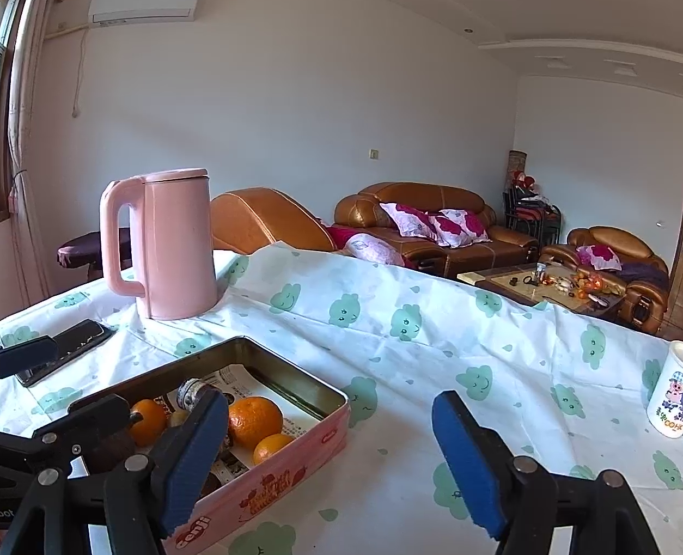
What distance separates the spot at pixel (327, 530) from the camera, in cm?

17.5 centimetres.

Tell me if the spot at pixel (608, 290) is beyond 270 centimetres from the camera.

No.

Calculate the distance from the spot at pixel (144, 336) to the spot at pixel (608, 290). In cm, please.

259.6 centimetres.

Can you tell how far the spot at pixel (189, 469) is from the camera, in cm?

7.3 centimetres.

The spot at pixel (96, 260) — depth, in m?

1.467 metres.

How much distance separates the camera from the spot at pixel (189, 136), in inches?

80.6 inches.

